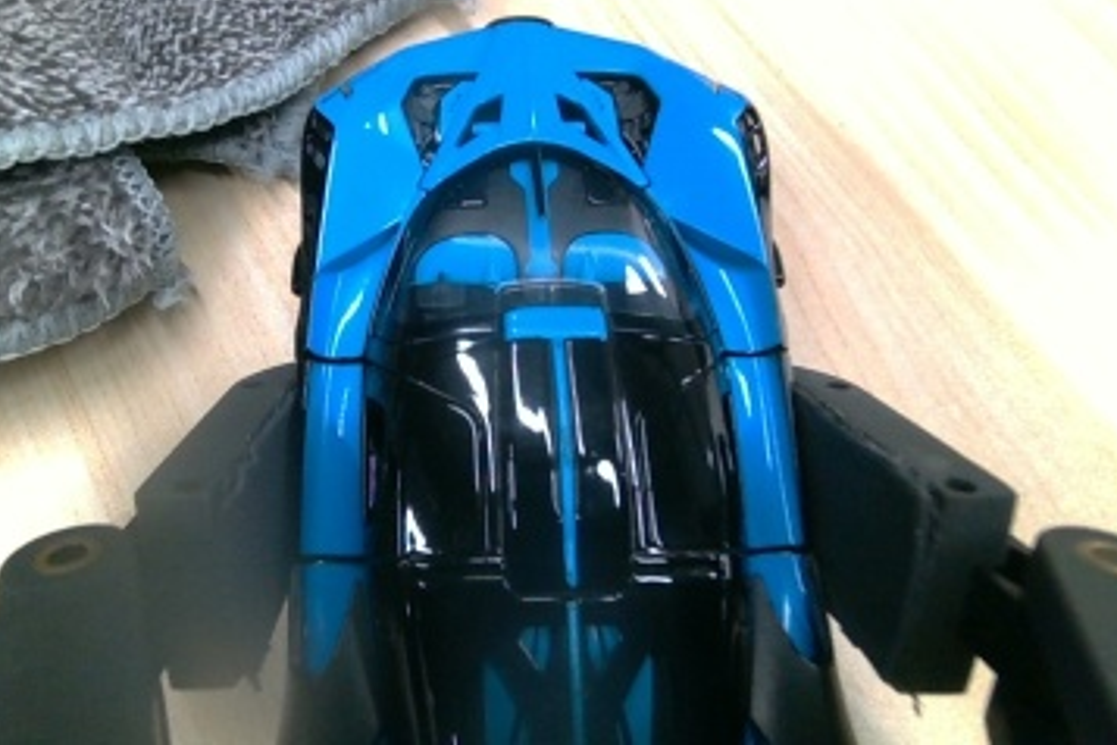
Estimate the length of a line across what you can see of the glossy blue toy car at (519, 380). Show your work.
Real size ≈ 5.6 cm
Opposite edges: (301, 380), (786, 380)
Size in the image = 786 - 301 = 485 px
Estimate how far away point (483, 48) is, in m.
0.106
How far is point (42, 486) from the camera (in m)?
0.108
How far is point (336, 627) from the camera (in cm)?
6.9
